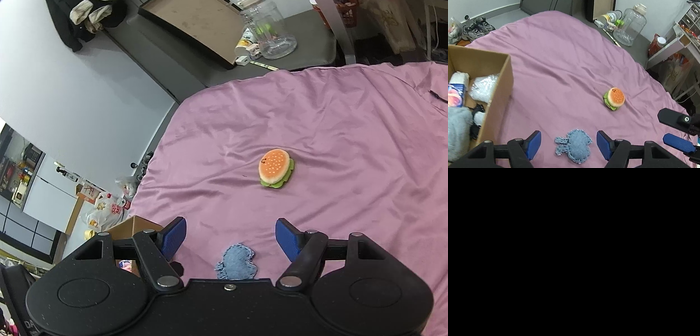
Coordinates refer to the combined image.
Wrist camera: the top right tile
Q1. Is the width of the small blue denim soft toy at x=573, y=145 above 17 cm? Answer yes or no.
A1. No

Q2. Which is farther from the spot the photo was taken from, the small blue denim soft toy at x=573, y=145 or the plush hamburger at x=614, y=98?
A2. plush hamburger

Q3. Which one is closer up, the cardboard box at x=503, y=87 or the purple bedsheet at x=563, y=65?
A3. cardboard box

